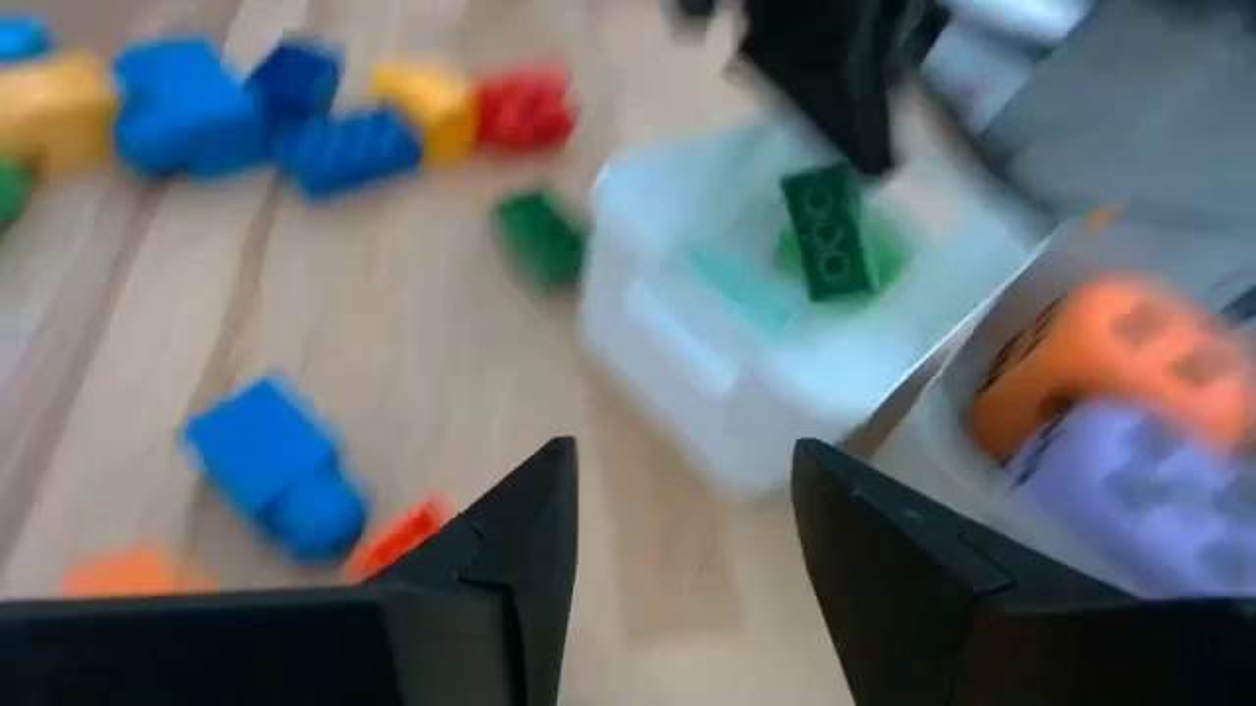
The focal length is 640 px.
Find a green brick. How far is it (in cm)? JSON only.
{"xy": [835, 232], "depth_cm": 29.6}
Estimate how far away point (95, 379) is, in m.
0.230
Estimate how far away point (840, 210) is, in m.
0.292
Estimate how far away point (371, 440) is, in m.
0.244
